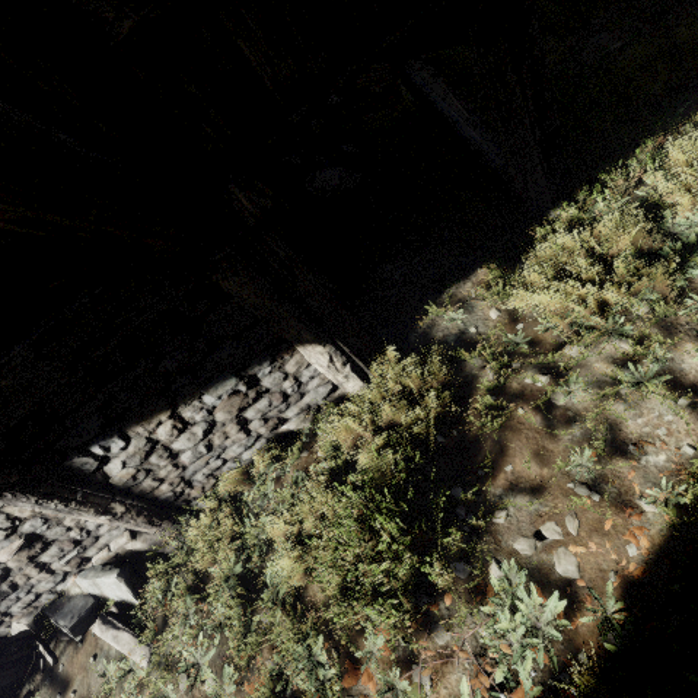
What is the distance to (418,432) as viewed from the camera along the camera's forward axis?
3.65m

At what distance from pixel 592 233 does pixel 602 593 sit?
2568mm

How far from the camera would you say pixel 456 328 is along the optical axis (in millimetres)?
4227

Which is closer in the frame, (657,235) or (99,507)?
(657,235)

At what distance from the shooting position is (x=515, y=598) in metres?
2.96

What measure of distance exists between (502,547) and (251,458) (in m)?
2.38

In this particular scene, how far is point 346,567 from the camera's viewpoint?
11.3ft

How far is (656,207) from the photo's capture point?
3732 mm

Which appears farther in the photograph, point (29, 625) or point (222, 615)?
point (29, 625)

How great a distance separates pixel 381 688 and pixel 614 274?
318 centimetres

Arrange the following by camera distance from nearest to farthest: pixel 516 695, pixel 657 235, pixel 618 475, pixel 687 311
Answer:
pixel 516 695
pixel 618 475
pixel 687 311
pixel 657 235

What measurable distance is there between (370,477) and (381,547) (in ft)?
2.40

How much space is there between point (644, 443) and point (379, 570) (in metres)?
1.80

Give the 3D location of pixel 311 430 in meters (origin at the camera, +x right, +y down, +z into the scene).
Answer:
(-0.38, 0.77, 4.48)

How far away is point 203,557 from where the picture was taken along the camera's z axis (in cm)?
429

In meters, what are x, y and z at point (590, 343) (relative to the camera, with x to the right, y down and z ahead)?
(1.71, -0.05, 3.48)

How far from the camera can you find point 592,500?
3024 mm

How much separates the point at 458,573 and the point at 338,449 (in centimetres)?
141

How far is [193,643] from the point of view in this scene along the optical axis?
397cm

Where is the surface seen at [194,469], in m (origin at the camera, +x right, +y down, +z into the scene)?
(-1.43, 1.10, 4.28)

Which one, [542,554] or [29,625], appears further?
[29,625]

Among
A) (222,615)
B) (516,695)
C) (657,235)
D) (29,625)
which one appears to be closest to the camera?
(516,695)

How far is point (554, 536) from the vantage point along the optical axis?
3.02 m
